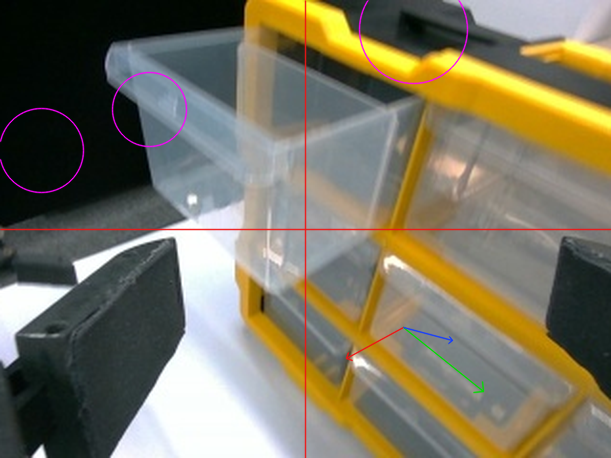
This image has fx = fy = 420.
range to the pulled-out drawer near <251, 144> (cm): 14.6
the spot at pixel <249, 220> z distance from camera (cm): 18.0
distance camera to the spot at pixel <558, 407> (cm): 19.4
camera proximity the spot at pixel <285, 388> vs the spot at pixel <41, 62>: spot at pixel <285, 388>
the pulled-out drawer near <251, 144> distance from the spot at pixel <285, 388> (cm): 30.2
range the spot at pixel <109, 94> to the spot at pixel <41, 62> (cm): 19.2
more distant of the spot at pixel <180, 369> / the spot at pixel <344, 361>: spot at pixel <180, 369>
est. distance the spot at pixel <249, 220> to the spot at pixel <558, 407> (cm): 17.4
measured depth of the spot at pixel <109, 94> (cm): 125.4
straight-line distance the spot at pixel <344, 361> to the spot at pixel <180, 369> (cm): 16.2
